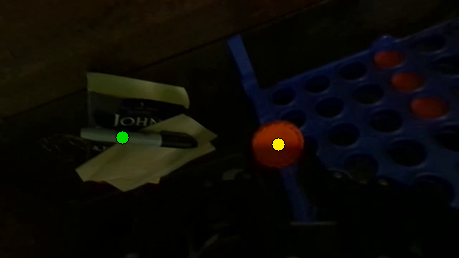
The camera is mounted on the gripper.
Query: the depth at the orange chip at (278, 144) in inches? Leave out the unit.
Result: 6.1
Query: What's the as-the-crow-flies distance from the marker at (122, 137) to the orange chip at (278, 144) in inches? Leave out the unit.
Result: 8.4
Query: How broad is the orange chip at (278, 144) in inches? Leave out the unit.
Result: 1.2
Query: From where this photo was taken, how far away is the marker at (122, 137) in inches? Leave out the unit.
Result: 11.9
